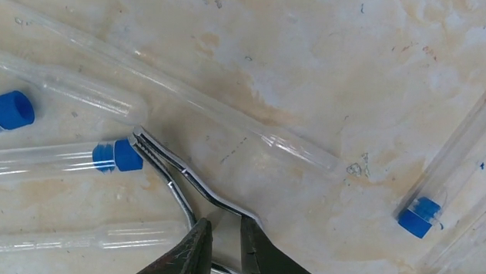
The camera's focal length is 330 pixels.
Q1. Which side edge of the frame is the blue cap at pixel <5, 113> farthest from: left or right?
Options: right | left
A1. right

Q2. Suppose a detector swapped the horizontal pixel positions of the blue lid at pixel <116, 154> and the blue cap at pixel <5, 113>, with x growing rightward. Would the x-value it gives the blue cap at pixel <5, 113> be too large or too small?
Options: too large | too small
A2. too large

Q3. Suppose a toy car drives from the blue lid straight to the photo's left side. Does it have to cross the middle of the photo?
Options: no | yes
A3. no

